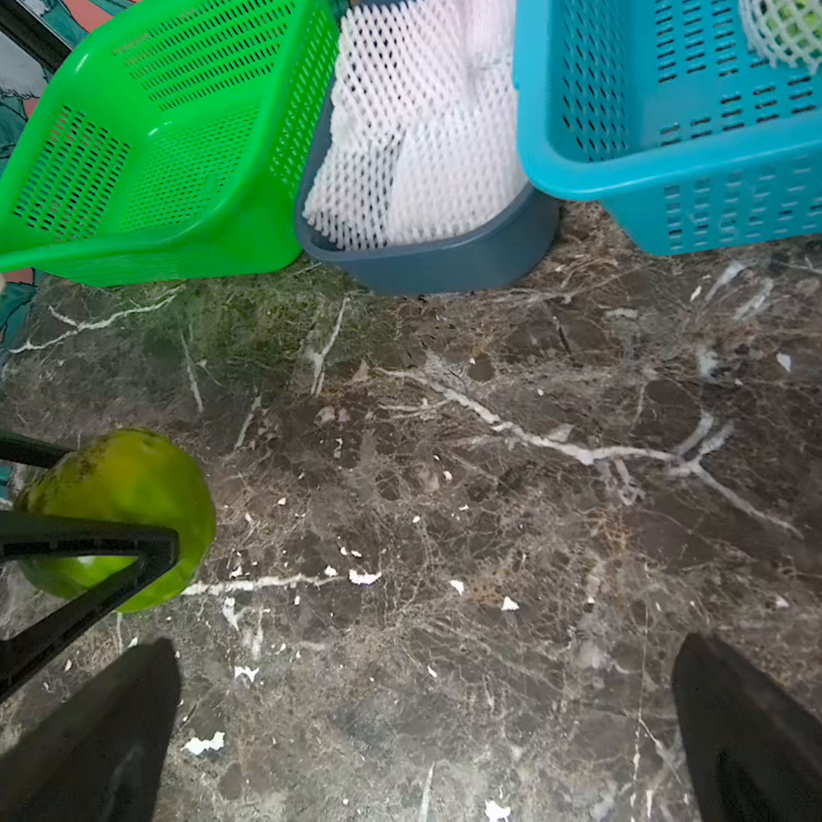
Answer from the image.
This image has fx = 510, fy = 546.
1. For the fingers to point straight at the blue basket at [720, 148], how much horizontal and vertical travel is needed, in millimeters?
right by 96 mm, up by 76 mm
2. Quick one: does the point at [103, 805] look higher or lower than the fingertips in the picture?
lower
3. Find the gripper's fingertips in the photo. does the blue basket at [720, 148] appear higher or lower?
higher
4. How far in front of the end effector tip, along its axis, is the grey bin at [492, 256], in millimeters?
206 mm
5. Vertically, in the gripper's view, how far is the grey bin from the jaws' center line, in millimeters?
up by 21 mm
